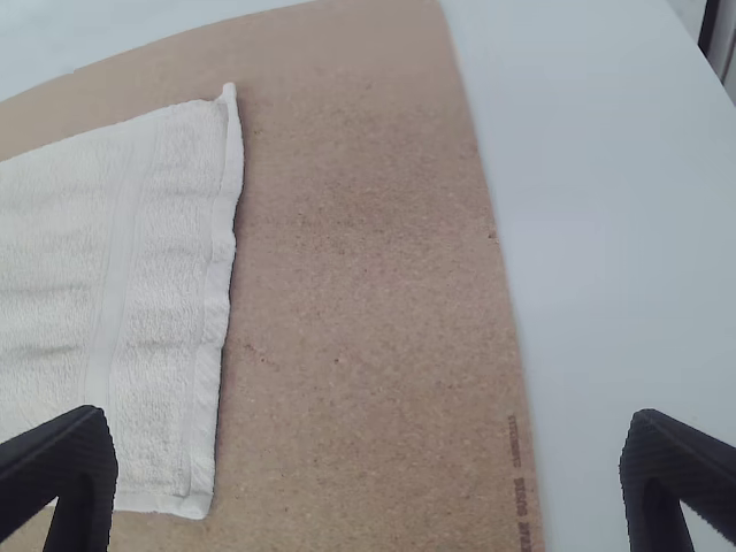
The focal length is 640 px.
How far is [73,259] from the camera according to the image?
356mm

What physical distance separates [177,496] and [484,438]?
0.146m

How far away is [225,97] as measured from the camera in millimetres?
393

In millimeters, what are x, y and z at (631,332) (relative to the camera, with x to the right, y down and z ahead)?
(122, 20, 281)

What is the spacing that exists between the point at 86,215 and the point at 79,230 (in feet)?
0.038

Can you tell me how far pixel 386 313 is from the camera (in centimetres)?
30.7

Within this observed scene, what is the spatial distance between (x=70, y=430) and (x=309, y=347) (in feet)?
0.731

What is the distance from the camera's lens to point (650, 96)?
34.5 centimetres

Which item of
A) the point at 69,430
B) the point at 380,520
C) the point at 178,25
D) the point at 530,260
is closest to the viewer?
the point at 69,430

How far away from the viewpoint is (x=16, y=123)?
449 mm

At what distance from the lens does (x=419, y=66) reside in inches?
15.05

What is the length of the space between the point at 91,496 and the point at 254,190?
0.284 metres

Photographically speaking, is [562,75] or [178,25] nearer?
[562,75]

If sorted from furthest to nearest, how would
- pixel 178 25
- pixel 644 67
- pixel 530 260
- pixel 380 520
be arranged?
pixel 178 25
pixel 644 67
pixel 530 260
pixel 380 520

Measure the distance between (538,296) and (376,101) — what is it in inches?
6.29

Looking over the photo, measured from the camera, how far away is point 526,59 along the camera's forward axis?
0.373 meters

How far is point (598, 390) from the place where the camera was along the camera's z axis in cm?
27.2

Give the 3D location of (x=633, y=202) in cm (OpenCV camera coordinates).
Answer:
(13.8, -4.7, 31.3)

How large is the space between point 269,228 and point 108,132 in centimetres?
17.0

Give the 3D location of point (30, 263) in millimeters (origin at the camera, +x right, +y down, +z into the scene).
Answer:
(-230, -18, 362)

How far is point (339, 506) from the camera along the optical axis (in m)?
0.267

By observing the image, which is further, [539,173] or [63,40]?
[63,40]

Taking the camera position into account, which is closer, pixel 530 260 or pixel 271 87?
pixel 530 260
